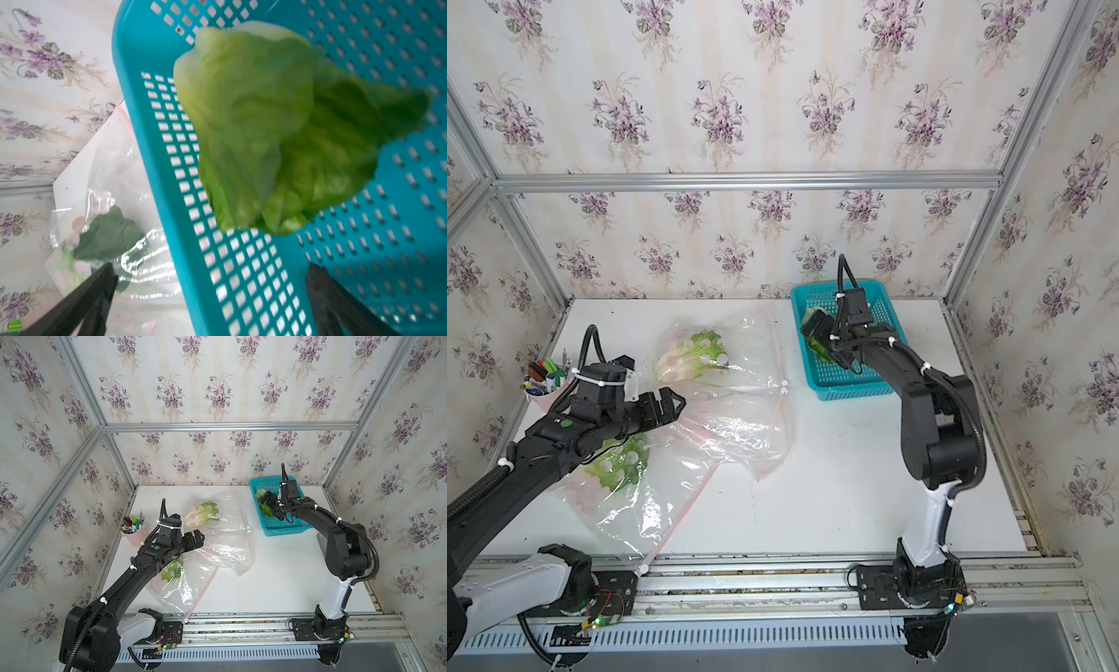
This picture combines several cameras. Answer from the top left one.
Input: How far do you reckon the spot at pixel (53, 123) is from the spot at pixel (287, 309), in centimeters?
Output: approx 53.6 centimeters
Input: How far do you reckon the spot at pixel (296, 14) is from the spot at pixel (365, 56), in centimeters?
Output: approx 7.1 centimeters
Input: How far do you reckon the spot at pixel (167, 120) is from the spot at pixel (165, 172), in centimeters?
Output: approx 4.7 centimeters
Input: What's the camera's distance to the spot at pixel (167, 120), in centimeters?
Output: About 16.2 centimeters from the camera.
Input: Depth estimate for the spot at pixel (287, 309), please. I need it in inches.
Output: 6.5 inches or so.
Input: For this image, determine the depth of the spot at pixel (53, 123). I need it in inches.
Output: 15.5 inches, roughly.
